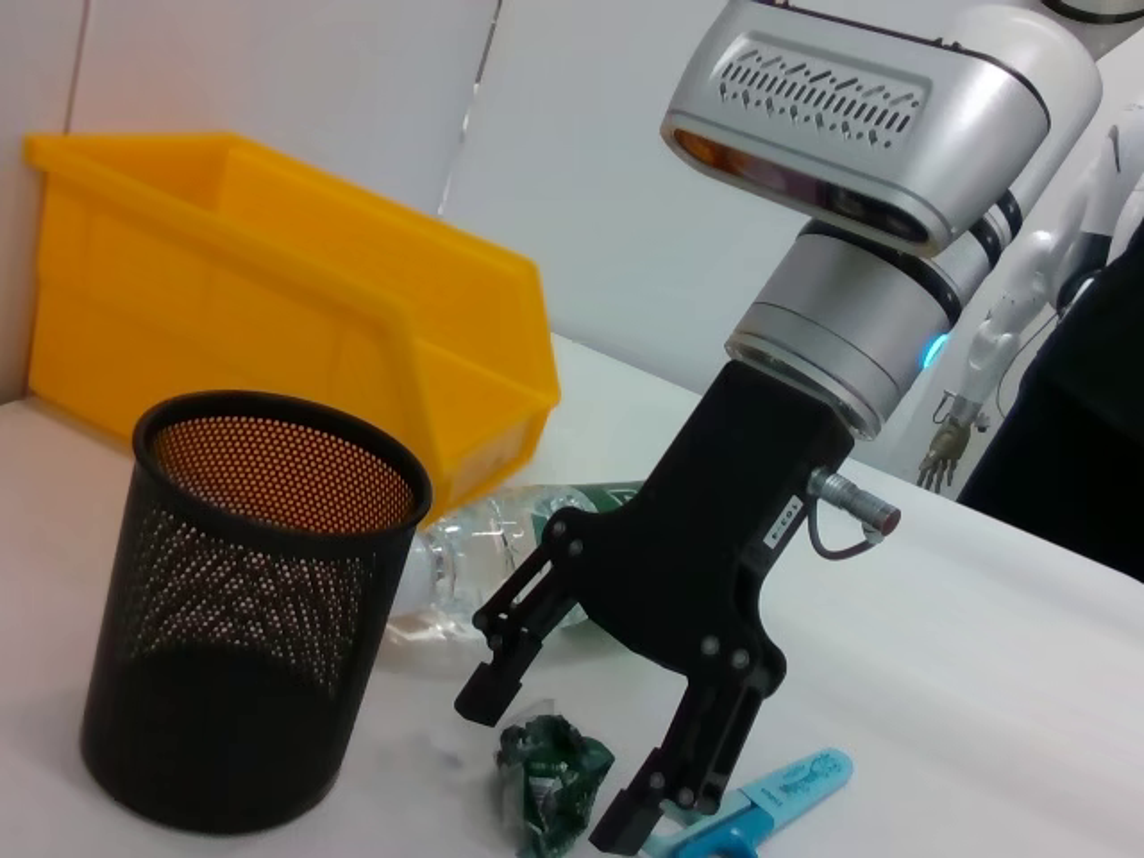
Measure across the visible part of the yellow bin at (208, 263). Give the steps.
Real size ≈ 23.8 cm
Edge pixels: (39, 253), (555, 378)
Apparent size = √((555 − 39)² + (378 − 253)²) = 531 px
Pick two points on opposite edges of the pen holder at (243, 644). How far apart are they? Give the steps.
Real size ≈ 7.4 cm
Edge pixels: (110, 590), (379, 638)
Apparent size = √((379 − 110)² + (638 − 590)²) = 273 px
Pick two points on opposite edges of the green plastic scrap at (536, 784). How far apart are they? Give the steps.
Real size ≈ 3.2 cm
Edge pixels: (499, 769), (592, 807)
Apparent size = √((592 − 499)² + (807 − 769)²) = 100 px
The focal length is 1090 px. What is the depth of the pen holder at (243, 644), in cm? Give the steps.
Depth = focal length × real size ÷ apparent size = 1090 × 7.4 ÷ 273 = 29.5 cm
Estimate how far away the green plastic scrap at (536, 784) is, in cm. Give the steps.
Depth = focal length × real size ÷ apparent size = 1090 × 3.2 ÷ 100 = 34.9 cm
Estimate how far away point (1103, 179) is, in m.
1.913
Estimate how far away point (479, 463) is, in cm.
48.1
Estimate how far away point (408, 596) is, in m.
0.402
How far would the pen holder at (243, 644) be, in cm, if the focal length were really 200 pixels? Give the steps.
Depth = focal length × real size ÷ apparent size = 200 × 7.4 ÷ 273 = 5.4 cm
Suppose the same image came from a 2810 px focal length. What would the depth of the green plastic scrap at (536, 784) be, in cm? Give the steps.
Depth = focal length × real size ÷ apparent size = 2810 × 3.2 ÷ 100 = 89.9 cm
